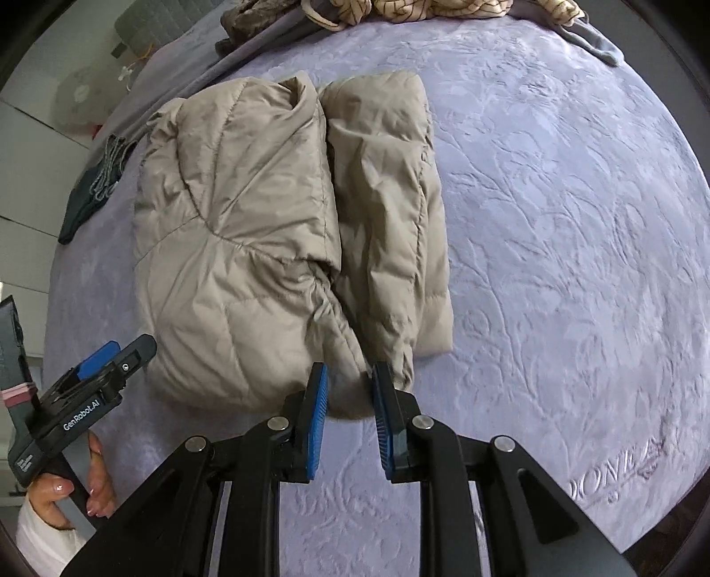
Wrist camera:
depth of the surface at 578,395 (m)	0.155
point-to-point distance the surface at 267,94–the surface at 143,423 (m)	0.421
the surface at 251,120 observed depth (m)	0.145
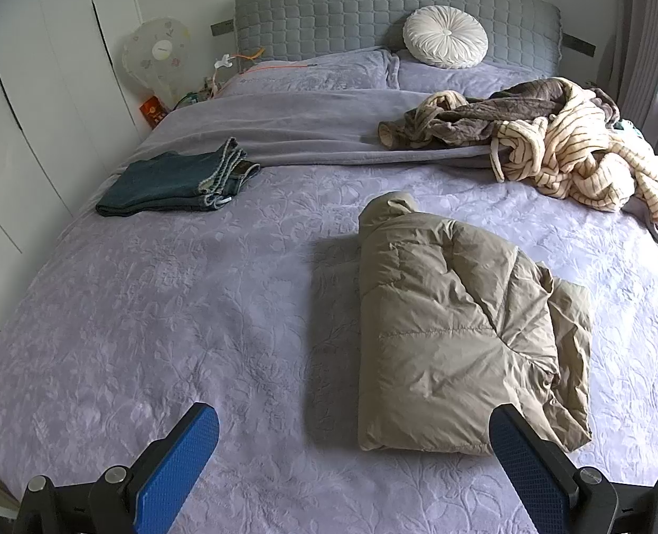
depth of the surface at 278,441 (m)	0.360
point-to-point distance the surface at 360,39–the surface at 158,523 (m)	1.731
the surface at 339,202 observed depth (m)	0.655
